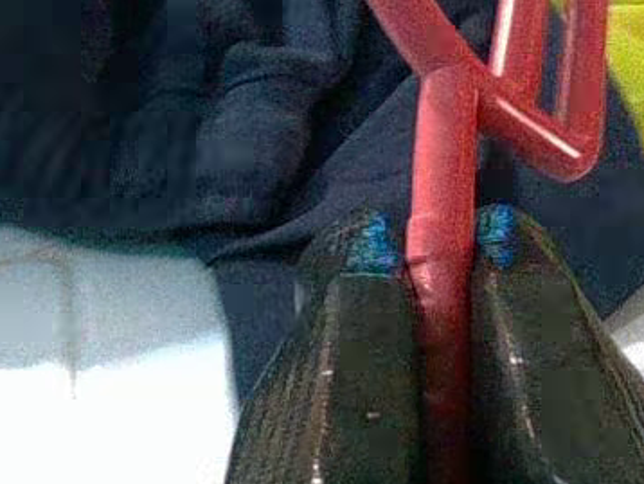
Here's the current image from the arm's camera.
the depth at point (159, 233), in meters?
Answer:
~0.165 meters
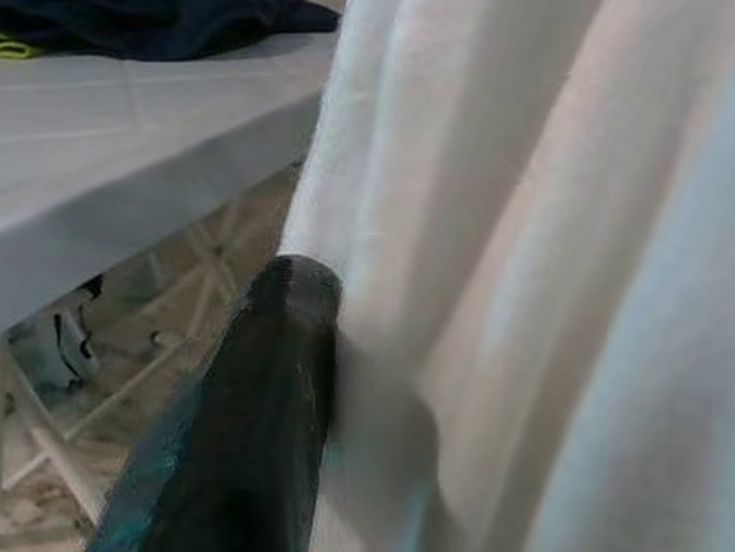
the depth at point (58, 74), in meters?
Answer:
~0.514 meters
